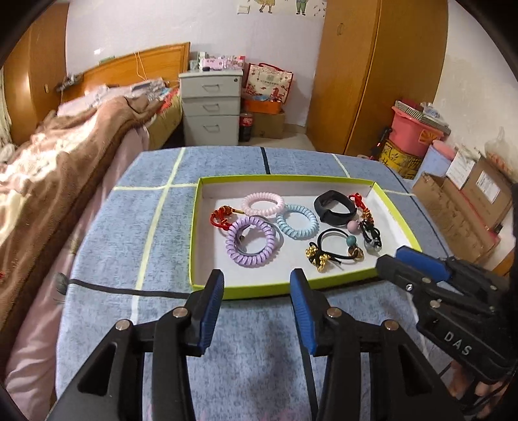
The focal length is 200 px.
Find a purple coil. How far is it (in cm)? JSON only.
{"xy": [242, 224], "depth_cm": 21.5}
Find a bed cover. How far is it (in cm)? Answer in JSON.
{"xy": [249, 376], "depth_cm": 13.0}
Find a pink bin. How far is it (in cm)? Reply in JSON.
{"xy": [411, 135], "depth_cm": 71.8}
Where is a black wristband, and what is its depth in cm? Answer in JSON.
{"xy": [333, 218], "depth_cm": 24.2}
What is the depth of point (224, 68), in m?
1.105
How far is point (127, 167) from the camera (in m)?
0.537
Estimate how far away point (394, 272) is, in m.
0.119
